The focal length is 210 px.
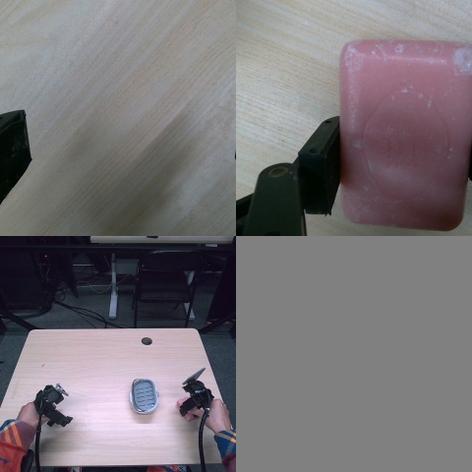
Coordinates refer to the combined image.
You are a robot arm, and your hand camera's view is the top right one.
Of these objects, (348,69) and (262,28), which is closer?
(348,69)

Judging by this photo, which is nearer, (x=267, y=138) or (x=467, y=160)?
(x=467, y=160)

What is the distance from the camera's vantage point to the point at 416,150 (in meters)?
0.08

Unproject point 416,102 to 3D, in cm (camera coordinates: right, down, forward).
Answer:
(2.2, -0.5, 7.2)

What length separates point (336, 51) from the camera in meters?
0.11

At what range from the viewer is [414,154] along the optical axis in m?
0.08

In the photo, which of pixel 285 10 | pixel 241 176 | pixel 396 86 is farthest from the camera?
pixel 241 176

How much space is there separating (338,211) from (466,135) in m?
0.09

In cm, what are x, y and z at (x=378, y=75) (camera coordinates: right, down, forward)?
(0.9, -1.5, 7.3)

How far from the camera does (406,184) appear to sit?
0.261 feet

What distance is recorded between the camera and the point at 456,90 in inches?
2.68

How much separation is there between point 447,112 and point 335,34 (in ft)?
0.22

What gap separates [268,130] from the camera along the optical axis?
125 mm

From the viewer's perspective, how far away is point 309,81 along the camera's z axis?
0.12 m

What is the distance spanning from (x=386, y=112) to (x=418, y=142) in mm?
16

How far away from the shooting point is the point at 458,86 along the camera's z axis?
0.222 ft
